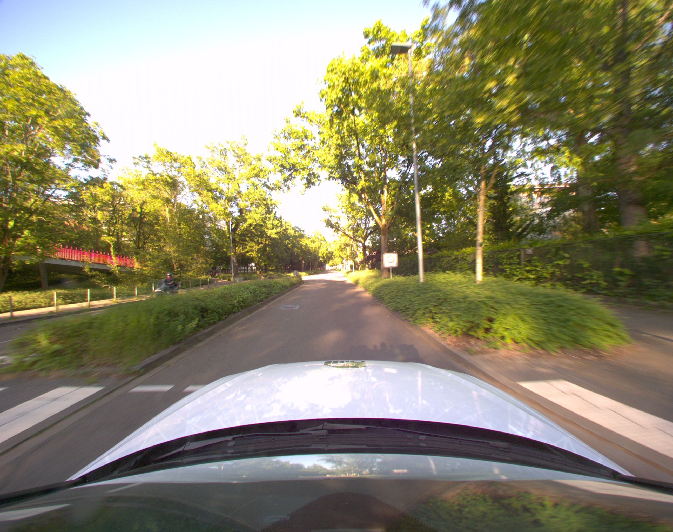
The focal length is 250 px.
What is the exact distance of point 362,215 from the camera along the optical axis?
24.6 meters

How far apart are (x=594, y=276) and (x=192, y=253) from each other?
96.5 ft

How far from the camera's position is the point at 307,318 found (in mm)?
7692

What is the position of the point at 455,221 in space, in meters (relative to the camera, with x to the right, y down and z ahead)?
(11.17, -4.16, 24.57)

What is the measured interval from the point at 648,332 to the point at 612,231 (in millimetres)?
3923

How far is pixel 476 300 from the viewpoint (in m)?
4.86

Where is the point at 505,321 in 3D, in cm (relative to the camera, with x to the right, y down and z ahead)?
(281, 97, 431)

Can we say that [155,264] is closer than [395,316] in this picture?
No

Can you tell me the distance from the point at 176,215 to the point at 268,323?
2823 centimetres

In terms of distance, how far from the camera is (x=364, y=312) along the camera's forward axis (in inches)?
337

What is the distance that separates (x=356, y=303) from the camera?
36.5ft

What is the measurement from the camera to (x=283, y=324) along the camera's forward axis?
697 cm

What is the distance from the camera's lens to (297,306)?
33.8ft

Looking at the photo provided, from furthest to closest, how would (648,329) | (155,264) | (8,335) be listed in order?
(155,264)
(8,335)
(648,329)

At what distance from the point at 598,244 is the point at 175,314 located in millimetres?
11170

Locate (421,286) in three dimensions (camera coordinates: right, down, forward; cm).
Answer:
(224, 59, 702)

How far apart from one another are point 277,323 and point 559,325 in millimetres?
6164

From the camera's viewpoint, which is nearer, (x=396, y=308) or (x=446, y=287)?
(x=446, y=287)

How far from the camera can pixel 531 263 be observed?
9.51 metres

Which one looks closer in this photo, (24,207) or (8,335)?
(8,335)

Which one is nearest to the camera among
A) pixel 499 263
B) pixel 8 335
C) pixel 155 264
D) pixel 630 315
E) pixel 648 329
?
pixel 648 329

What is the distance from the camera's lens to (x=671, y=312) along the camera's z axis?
5517 mm

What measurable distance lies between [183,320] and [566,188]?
1223 cm
